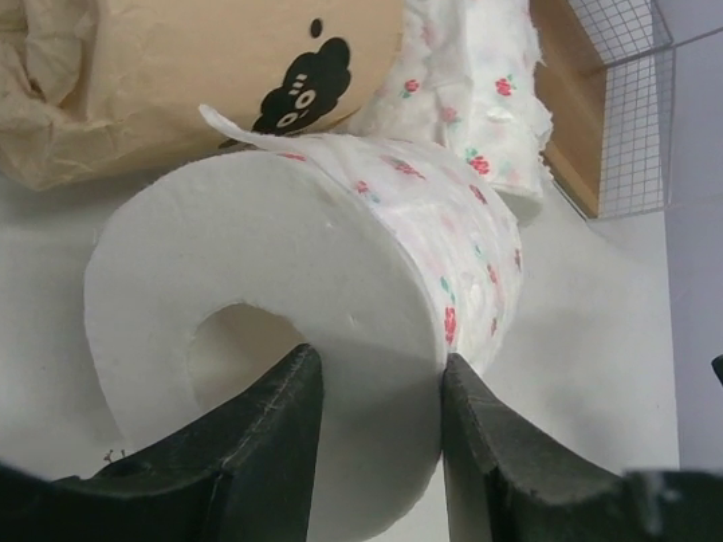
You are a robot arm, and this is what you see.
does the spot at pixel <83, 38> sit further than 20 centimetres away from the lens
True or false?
False
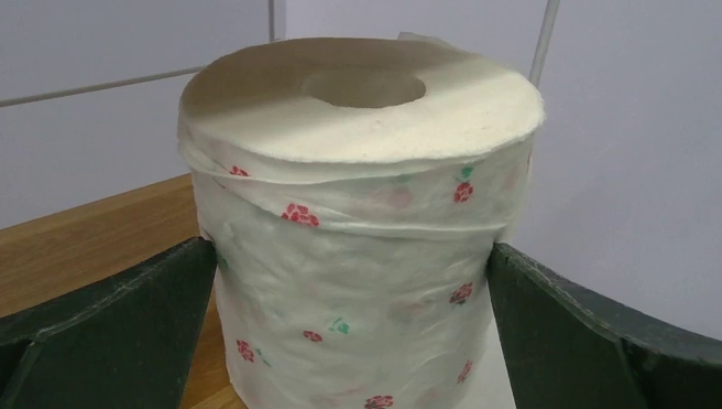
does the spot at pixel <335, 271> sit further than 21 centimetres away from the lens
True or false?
False
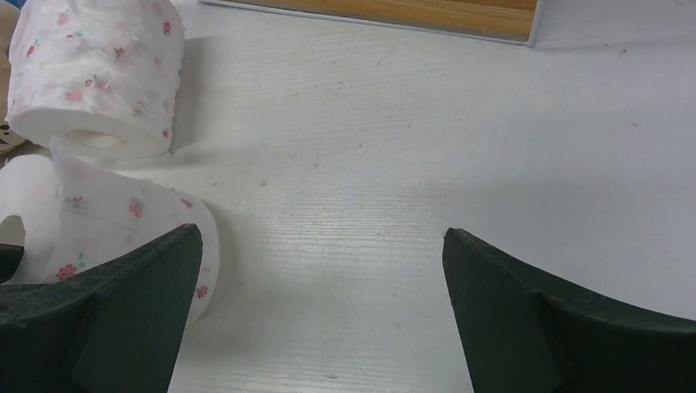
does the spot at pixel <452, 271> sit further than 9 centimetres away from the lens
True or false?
True
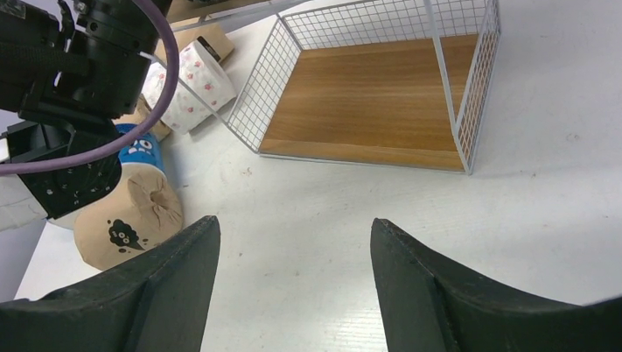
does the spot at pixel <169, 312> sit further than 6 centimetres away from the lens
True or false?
True
